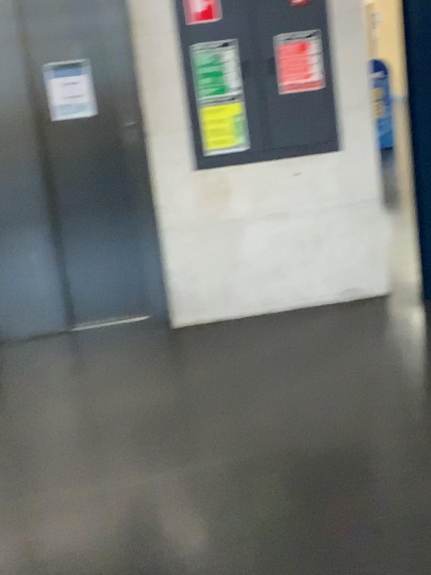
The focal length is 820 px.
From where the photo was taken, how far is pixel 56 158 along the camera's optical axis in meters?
4.41

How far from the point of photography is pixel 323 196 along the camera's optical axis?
4303 millimetres

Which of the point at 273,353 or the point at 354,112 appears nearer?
the point at 273,353

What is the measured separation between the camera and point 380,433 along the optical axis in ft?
9.78

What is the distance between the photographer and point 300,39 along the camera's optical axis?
13.3 ft

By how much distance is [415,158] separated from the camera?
4122 millimetres

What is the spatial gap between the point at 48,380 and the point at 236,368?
886 mm

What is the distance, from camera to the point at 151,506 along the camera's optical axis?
9.02 feet

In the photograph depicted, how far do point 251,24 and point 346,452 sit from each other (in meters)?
2.22

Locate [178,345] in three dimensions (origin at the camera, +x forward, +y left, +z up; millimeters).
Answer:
(4116, 181, -284)

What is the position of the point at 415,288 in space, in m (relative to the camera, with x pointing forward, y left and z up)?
(4.40, -1.08, -0.01)

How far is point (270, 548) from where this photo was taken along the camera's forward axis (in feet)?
8.00

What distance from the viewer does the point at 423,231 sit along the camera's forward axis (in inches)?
164

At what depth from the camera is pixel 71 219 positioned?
14.8 feet

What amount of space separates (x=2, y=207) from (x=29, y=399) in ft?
3.91

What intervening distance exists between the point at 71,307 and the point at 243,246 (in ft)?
3.45

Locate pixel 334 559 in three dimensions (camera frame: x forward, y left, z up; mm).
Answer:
(2345, -334, -751)

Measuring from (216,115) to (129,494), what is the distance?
2.06m

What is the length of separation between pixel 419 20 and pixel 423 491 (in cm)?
241
